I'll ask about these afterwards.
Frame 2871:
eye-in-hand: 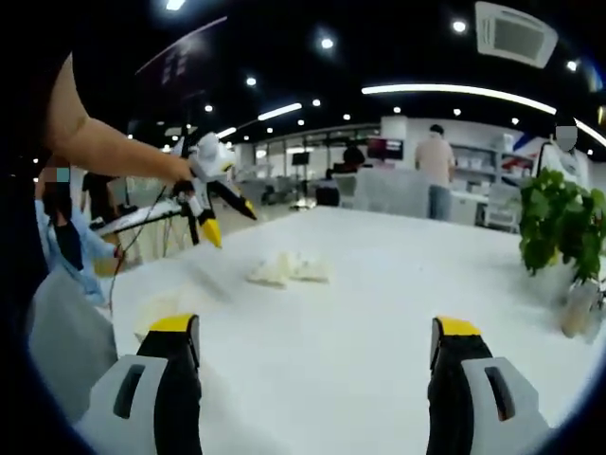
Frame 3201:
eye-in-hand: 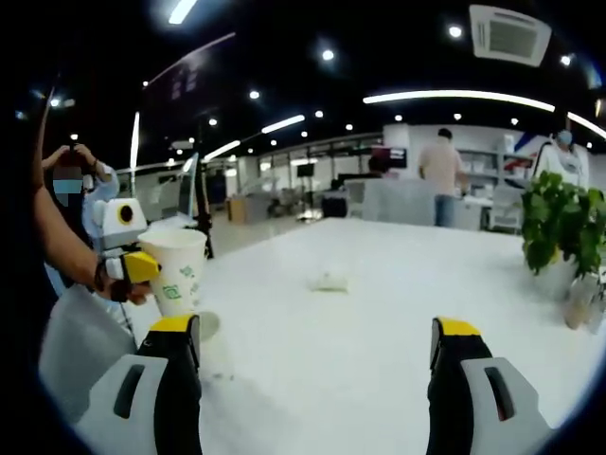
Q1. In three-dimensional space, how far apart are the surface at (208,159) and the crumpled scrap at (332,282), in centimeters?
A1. 639.0 centimetres.

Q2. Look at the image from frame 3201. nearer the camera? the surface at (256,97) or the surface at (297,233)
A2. The surface at (297,233).

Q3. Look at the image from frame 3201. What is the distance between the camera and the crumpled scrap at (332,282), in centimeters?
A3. 43.8 centimetres.

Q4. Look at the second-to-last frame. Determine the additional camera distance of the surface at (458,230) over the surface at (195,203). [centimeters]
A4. 44.7 centimetres.

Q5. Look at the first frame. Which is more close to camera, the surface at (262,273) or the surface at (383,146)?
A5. The surface at (262,273).

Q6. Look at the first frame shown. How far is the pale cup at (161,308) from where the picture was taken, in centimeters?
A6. 30.0 centimetres.

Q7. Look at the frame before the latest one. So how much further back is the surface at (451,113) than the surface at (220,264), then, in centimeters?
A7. 291.5 centimetres.

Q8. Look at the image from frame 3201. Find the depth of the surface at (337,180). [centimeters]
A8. 525.2 centimetres.

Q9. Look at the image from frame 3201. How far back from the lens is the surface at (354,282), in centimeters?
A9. 48.9 centimetres.

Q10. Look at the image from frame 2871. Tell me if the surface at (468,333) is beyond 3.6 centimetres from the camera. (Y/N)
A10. Y.

